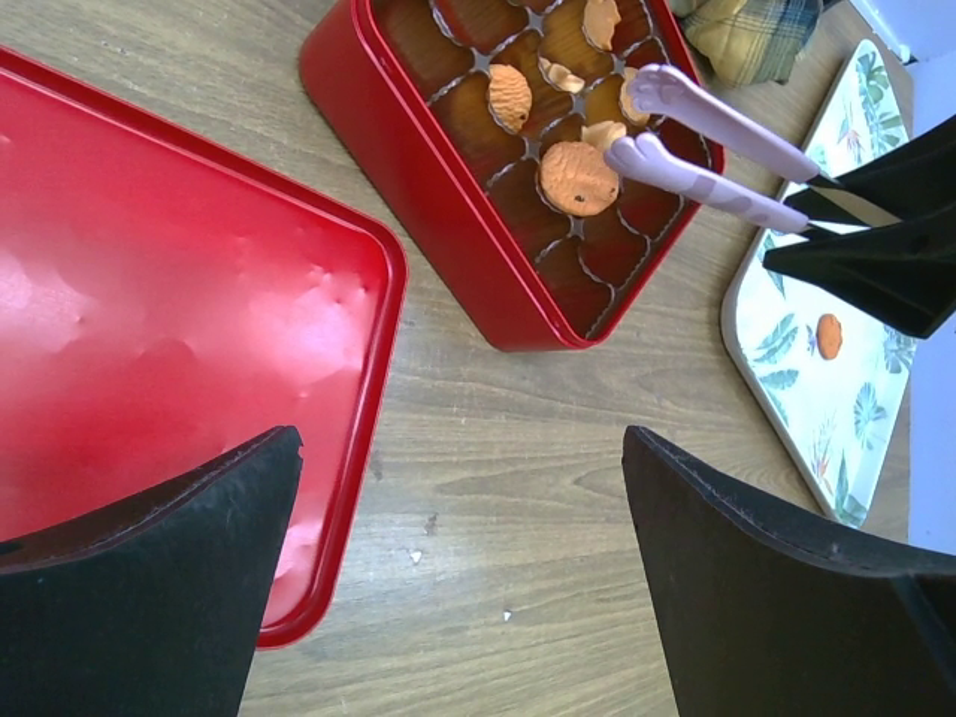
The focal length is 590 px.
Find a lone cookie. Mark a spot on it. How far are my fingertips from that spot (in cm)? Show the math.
Where the fingertips would meet: at (456, 439), depth ≈ 14.9 cm
Lone cookie: at (829, 335), depth ≈ 54.3 cm
Ahead = object depth - fingertip depth = 54.3 - 14.9 = 39.4 cm
Right of the fingertips ≈ 33.2 cm
Down from the fingertips ≈ -4.7 cm
Total distance = √(ahead² + right² + down²) = √(39.4² + 33.2² + (-4.7)²) = 51.7 cm
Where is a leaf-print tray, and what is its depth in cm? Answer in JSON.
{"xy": [859, 135], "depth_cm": 61.6}
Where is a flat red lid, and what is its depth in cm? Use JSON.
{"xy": [165, 314], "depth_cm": 22.0}
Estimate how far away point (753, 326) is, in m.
0.47
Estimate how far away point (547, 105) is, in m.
0.29
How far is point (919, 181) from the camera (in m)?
0.26
